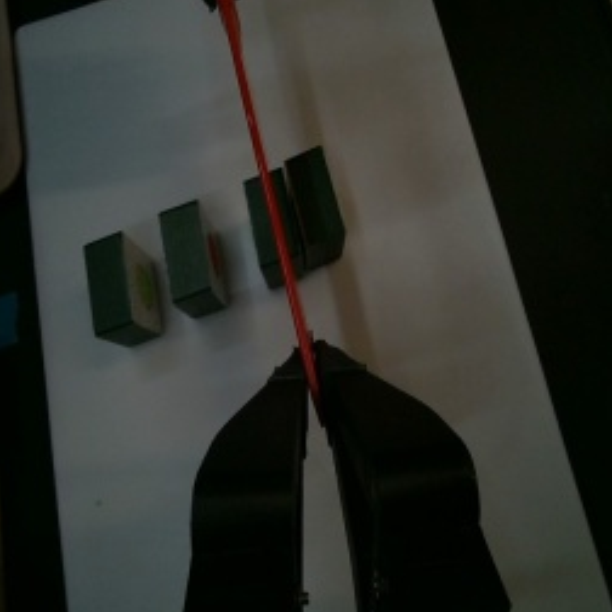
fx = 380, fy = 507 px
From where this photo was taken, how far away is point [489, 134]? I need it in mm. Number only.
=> 206
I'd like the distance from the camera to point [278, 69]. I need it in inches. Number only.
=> 8.7
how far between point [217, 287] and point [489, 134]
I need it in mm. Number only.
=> 160
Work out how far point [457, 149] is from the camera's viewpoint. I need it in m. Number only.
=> 0.205
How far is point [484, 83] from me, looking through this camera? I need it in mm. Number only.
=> 212
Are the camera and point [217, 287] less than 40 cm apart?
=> yep
